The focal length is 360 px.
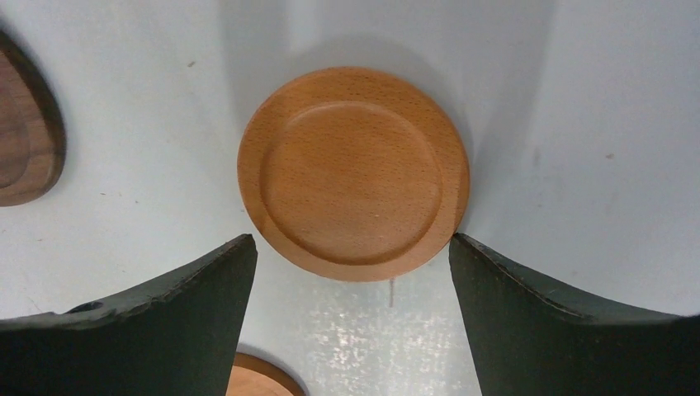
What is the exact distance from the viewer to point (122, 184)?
156 millimetres

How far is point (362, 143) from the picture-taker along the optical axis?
5.02 inches

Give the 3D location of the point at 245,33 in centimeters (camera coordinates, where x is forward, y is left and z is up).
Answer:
(12.1, 3.7, 5.7)

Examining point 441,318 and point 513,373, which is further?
point 441,318

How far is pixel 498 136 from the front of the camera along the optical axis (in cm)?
12.7

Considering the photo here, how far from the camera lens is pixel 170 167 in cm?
14.9

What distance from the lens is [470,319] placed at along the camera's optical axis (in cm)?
12.4

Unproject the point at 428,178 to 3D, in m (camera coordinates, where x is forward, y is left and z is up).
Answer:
(0.130, -0.027, 0.008)

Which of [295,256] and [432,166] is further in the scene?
[295,256]

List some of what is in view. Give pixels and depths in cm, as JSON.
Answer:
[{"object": "smooth orange-brown coaster", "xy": [353, 173], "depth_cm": 13.3}]

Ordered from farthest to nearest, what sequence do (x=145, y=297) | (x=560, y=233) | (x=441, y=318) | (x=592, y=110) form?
1. (x=441, y=318)
2. (x=560, y=233)
3. (x=592, y=110)
4. (x=145, y=297)

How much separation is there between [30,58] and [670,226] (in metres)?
0.253

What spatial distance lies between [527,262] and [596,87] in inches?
2.87

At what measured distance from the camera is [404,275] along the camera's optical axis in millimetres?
162

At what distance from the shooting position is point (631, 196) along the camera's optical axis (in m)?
0.132

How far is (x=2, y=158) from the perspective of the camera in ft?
0.492

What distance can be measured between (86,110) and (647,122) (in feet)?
0.684
